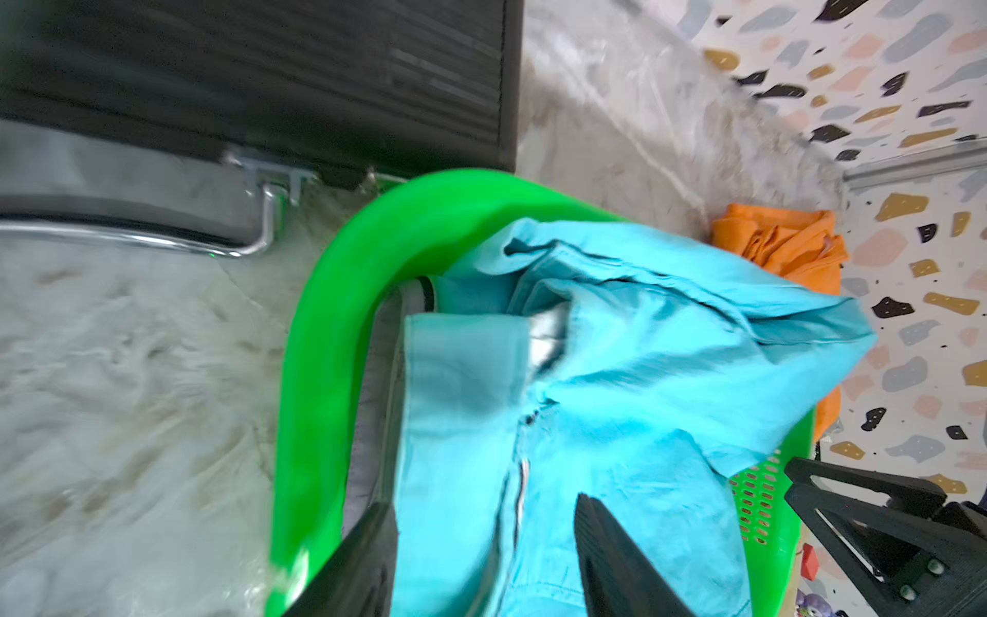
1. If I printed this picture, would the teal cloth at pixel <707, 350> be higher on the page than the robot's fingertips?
Yes.
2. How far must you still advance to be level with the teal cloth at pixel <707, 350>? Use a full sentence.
The remaining forward travel before the fingers are even with the teal cloth at pixel <707, 350> is 96 millimeters.
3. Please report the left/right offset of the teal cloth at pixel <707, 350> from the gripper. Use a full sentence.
The arm's lateral step to align the jaws with the teal cloth at pixel <707, 350> is 118 millimeters right.
